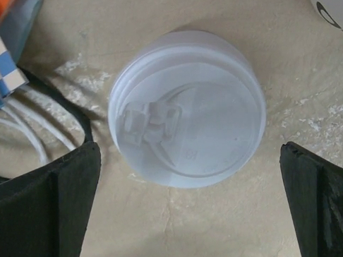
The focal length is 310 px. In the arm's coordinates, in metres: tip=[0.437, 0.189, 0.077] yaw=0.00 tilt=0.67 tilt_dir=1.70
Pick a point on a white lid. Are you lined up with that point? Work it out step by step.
White lid: at (186, 119)
Going straight down, the gripper lands at: (194, 136)
Offset right in the image ≈ -0.003 m
Offset up in the image ≈ 0.010 m
Image right, in the arm's axes = (cos(yaw), sin(yaw)) = (cos(0.00), sin(0.00)) = (1.000, 0.000)
Image up, in the arm's axes = (-sin(yaw), cos(yaw)) = (0.000, 1.000)
Move = offset right × image right + offset up × image up = -0.003 × (1.000, 0.000) + 0.010 × (0.000, 1.000) = (-0.003, 0.010) m
Goal = tip + move = (0.437, 0.189) + (-0.003, 0.010) = (0.434, 0.199) m
Length of the move = √((-0.003)² + 0.010²) = 0.010 m
Lined up (within 0.02 m)? 0.010 < 0.02, so yes
